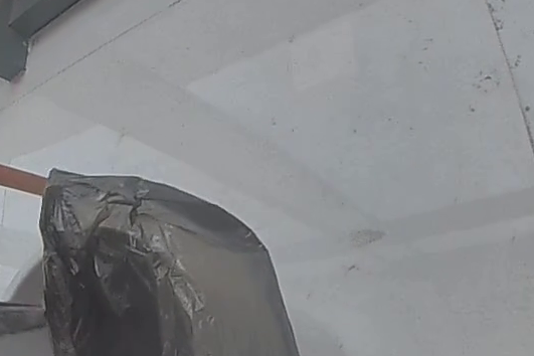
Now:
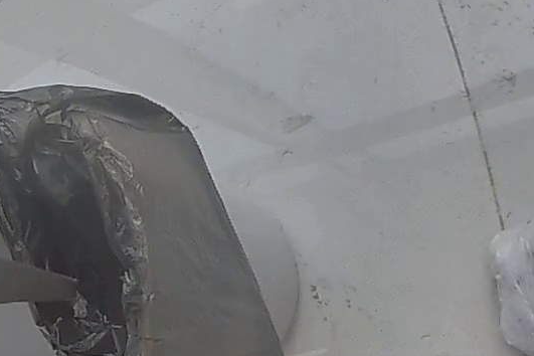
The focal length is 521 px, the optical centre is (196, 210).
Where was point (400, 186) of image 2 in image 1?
[472, 317]
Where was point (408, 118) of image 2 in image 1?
[486, 244]
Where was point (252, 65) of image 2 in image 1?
[323, 170]
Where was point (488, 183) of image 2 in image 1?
out of view
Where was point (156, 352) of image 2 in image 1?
out of view
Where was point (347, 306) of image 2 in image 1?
out of view
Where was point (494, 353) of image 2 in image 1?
out of view
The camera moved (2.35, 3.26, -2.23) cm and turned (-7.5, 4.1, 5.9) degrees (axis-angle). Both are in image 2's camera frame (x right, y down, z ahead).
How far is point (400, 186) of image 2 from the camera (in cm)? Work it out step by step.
Same point in image 1: (472, 317)
Lens distortion: too large to triangulate
Depth ~ 43.4 cm
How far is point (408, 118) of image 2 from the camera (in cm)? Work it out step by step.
Same point in image 1: (486, 244)
Lens distortion: too large to triangulate
Depth ~ 43.5 cm
